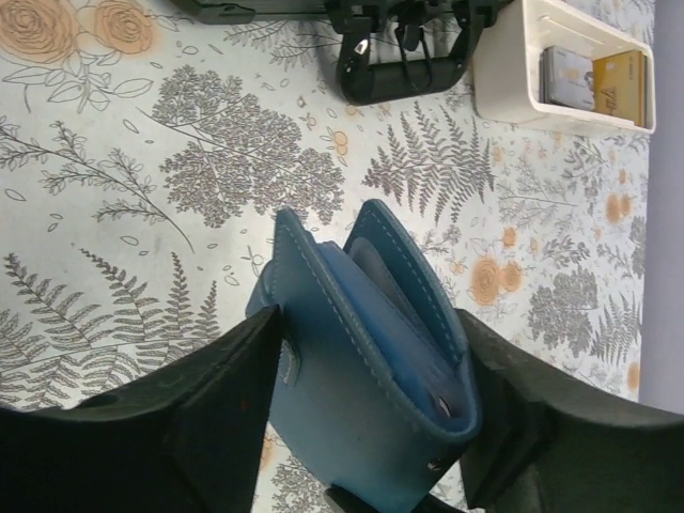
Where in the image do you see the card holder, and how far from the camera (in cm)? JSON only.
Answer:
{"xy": [386, 321], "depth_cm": 11.7}

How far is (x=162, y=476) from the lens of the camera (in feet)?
0.202

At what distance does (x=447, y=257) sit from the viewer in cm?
38.8

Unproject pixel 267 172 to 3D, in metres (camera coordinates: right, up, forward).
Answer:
(-0.046, 0.052, 0.291)

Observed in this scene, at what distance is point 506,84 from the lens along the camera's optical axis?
0.374 m

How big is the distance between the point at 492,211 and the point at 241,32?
0.264m

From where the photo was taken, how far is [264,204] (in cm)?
29.0

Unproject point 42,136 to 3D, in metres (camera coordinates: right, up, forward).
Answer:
(-0.140, 0.056, 0.224)

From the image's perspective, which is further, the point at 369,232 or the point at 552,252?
the point at 552,252

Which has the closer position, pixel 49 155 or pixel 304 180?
pixel 49 155

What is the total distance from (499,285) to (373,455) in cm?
34.0

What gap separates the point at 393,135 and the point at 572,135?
0.281m

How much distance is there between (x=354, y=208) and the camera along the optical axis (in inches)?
12.99

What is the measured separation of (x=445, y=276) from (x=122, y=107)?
0.264m

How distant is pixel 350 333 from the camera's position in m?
0.114

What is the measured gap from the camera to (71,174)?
231 mm

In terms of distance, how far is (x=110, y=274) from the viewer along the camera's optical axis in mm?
240

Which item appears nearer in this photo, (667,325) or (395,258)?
(395,258)
